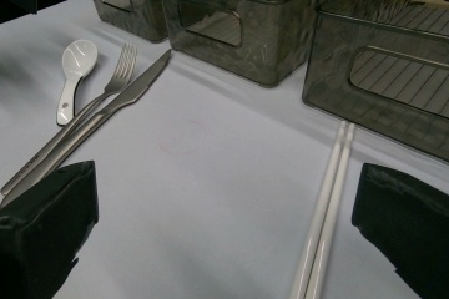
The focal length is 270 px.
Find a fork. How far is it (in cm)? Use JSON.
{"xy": [120, 77], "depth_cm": 29.0}
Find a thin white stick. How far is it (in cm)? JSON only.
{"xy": [308, 259], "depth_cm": 14.6}
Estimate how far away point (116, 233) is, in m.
0.173
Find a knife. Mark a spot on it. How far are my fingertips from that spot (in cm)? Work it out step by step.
Where the fingertips would meet: pixel (218, 170), depth: about 11.2 cm
Knife: pixel (134, 92), depth: about 26.9 cm
Forward = object depth - fingertip depth = 26.9 - 11.2 = 15.7 cm
Right of the fingertips: about -7.1 cm
Down from the fingertips: about -6.5 cm
Straight-line distance = sqrt(forward^2 + right^2 + down^2) = sqrt(15.7^2 + (-7.1)^2 + (-6.5)^2) = 18.4 cm
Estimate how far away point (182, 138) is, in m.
0.222
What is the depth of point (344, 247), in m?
0.148
